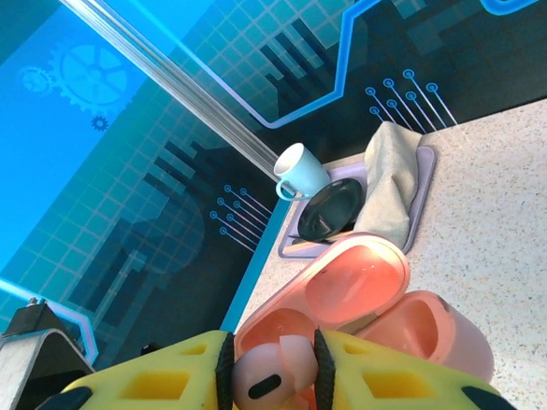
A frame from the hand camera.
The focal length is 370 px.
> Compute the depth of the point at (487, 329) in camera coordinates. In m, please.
0.395
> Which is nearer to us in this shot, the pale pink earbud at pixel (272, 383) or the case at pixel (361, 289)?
pale pink earbud
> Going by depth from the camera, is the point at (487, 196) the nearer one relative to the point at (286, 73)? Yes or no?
yes
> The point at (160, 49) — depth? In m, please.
0.762
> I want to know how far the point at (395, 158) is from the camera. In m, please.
0.581
